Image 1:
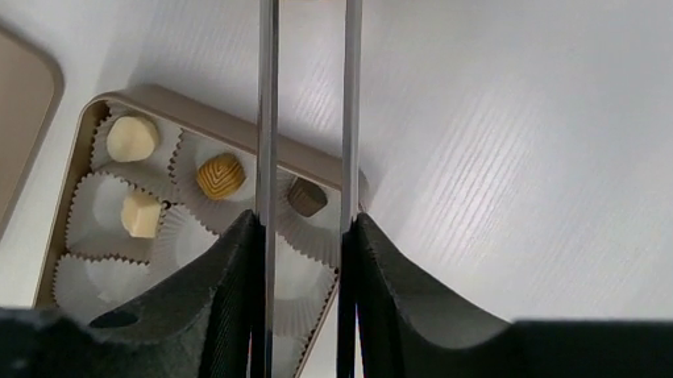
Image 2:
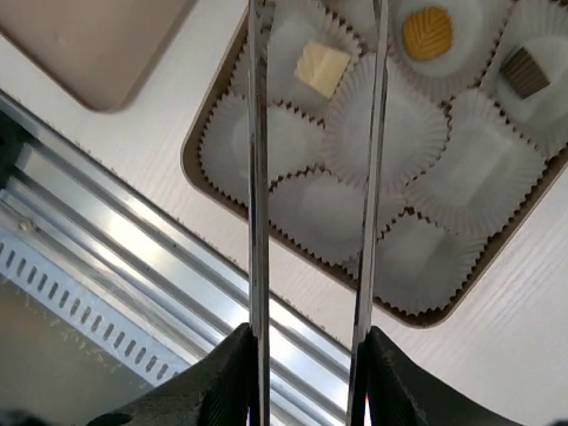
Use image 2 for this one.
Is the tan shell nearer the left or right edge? right
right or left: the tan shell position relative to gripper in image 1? left
